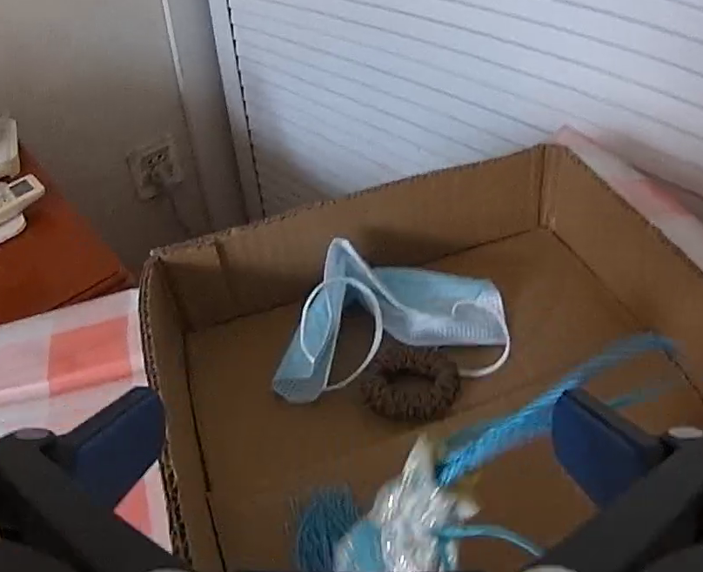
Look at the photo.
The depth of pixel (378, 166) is 780 mm.
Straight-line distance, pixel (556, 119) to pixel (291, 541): 423 mm.
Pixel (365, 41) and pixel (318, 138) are 196 mm apart.
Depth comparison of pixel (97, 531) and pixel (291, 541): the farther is pixel (291, 541).
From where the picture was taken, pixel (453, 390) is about 312 mm away.
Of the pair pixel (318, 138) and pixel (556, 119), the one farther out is pixel (318, 138).
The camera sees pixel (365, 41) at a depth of 674 mm.
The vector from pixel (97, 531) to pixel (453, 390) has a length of 257 mm.
